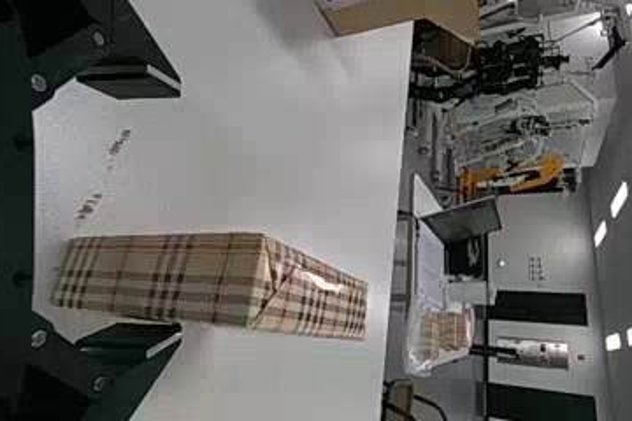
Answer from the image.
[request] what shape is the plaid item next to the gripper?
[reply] It's a rectangular box shape.
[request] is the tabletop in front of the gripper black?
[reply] No, the tabletop is white.
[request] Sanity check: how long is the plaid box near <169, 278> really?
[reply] 139 mm
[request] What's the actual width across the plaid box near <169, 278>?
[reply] 31 mm
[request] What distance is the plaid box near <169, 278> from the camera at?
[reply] 137 mm
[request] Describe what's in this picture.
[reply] A sideways view shows a black gripper at the edge of a white table with a tan plaid wrapped box on it, part of a cardboard box nearby, and a lab-like room with robotic equipment in the background.
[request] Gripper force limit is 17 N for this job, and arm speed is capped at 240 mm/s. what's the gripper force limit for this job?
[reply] The gripper force limit is 17 N.
